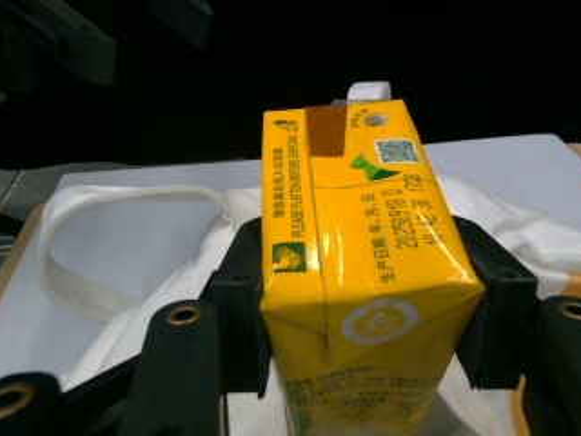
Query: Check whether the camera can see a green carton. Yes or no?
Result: no
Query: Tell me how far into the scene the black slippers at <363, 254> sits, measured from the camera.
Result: I'd need a view that shows the black slippers, and this one doesn't.
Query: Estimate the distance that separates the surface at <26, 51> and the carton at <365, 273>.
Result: 28.4 centimeters
